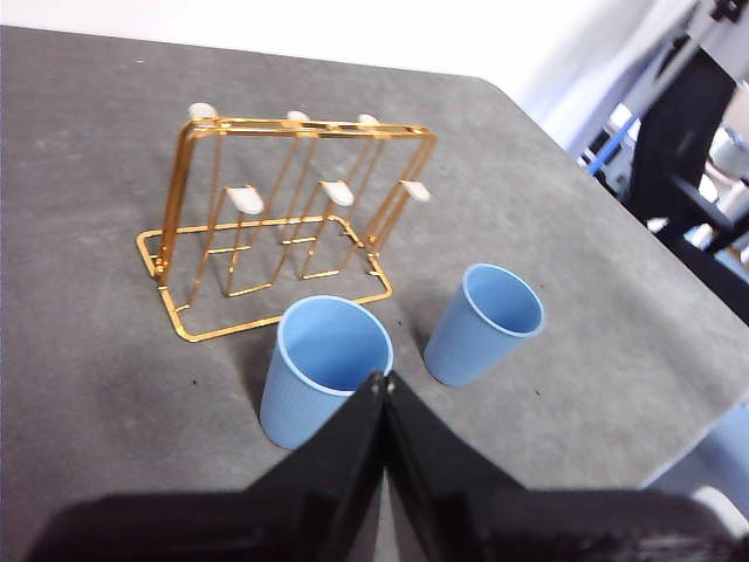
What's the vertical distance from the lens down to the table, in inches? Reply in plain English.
The camera is at 15.2 inches.

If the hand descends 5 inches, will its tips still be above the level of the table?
Yep.

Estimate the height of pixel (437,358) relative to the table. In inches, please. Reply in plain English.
It's 0.9 inches up.

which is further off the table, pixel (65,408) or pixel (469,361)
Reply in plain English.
Pixel (469,361) is higher.

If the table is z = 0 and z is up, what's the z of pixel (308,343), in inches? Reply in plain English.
It's 2.3 inches up.

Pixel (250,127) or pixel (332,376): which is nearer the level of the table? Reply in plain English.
It's pixel (332,376).

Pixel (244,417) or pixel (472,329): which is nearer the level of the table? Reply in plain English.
It's pixel (244,417).

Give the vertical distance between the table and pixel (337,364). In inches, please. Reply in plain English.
Its height is 2.0 inches.

